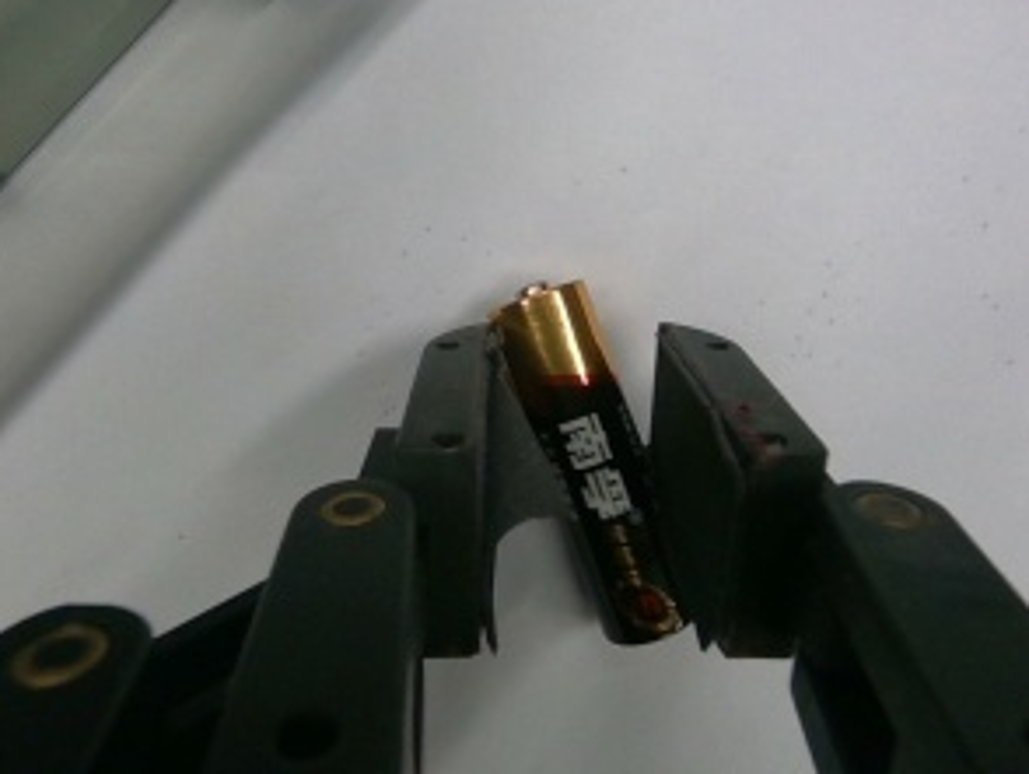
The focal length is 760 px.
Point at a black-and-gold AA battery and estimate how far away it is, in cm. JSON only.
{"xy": [544, 327], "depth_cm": 9.0}
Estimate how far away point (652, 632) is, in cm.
9.6
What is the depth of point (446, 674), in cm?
10.7
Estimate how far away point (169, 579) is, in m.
0.102
